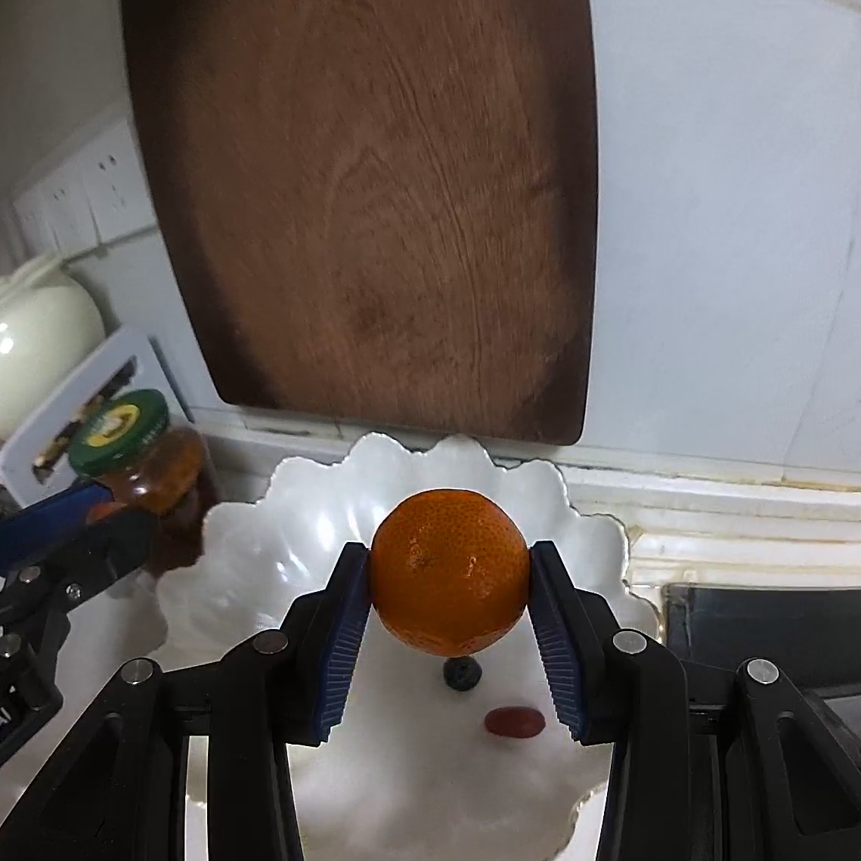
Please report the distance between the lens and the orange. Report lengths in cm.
Somewhere near 10.5 cm.
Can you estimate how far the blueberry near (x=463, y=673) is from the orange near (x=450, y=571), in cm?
approx 16.6 cm
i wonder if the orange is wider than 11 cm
no
